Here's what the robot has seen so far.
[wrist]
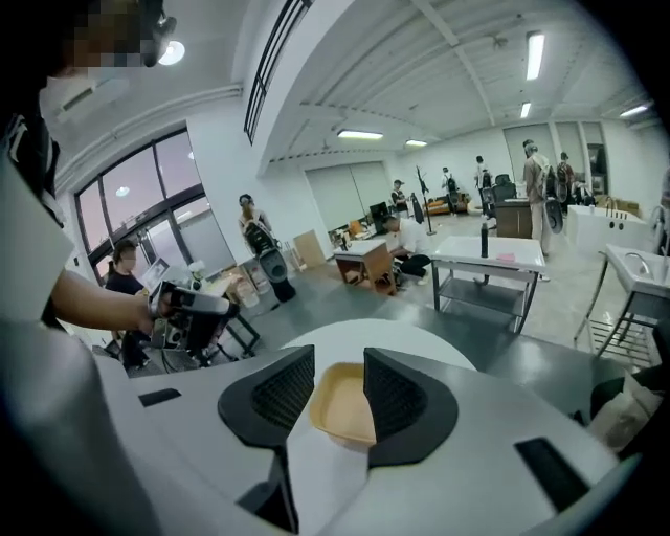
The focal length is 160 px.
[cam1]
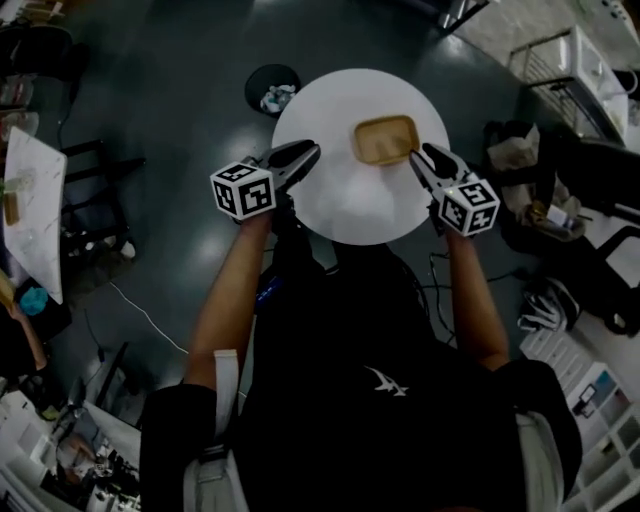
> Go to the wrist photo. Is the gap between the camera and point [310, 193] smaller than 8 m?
yes
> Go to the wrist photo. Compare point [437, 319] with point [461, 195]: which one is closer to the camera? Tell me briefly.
Closer: point [437, 319]
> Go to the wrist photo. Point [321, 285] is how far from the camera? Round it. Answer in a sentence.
It's about 2.4 m away.
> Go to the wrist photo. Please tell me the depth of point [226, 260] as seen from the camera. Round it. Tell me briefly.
3.2 m.
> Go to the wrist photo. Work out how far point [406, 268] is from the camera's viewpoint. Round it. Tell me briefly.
Depth: 1.9 m.
